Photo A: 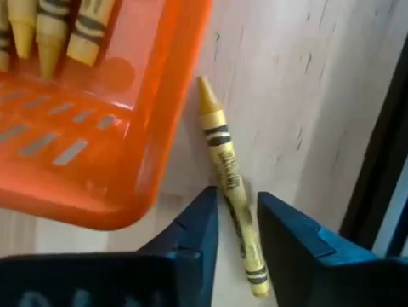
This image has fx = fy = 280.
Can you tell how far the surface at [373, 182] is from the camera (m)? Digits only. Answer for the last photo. 0.098
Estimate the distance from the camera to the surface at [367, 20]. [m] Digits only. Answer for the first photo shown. 0.085
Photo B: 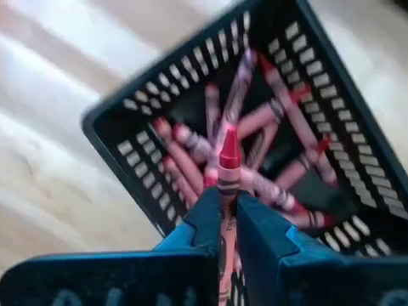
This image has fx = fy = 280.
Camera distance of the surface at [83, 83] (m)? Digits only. 0.175
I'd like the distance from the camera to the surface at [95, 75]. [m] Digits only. 0.174
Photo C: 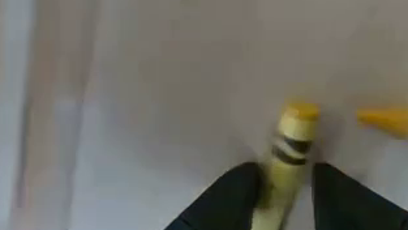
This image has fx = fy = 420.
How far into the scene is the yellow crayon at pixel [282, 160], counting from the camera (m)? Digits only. 0.101
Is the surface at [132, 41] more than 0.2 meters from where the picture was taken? No.
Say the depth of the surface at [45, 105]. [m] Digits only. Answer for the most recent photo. 0.096
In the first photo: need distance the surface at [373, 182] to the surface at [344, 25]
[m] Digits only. 0.055
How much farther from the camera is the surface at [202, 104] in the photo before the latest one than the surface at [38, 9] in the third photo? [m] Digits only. 0.083
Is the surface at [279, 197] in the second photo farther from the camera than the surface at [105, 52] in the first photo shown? Yes.
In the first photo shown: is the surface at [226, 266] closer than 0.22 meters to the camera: Yes.
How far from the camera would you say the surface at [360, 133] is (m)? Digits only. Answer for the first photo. 0.094
